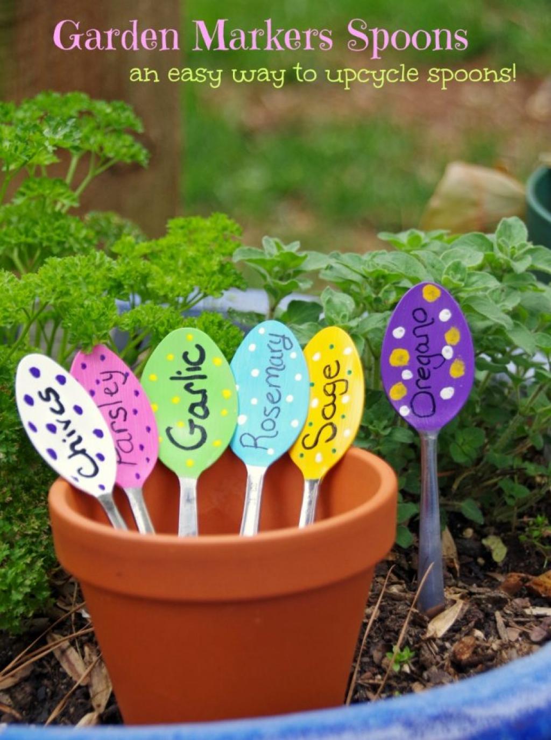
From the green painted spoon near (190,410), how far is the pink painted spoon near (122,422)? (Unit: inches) Looks like 1.3 inches.
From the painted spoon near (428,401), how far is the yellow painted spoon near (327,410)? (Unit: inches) Looks like 1.8 inches.
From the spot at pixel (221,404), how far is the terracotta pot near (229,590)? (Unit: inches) Looks like 5.3 inches.
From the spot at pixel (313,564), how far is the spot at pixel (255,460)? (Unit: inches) Looks like 4.4 inches.
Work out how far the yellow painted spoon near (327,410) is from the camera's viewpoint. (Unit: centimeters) 64.8 centimeters or so.
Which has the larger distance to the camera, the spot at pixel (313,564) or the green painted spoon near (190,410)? The green painted spoon near (190,410), I'd say.
